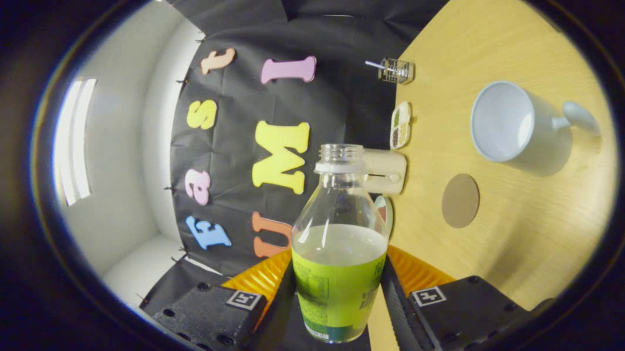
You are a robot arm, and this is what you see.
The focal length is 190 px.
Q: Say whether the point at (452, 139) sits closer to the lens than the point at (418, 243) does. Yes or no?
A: yes
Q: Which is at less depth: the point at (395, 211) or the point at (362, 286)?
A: the point at (362, 286)
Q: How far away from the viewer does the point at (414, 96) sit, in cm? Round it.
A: ~48 centimeters
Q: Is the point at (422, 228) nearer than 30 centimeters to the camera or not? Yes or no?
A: no
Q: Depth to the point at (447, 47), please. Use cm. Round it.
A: ~24 centimeters
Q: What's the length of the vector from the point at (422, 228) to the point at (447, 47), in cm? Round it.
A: ~49 centimeters
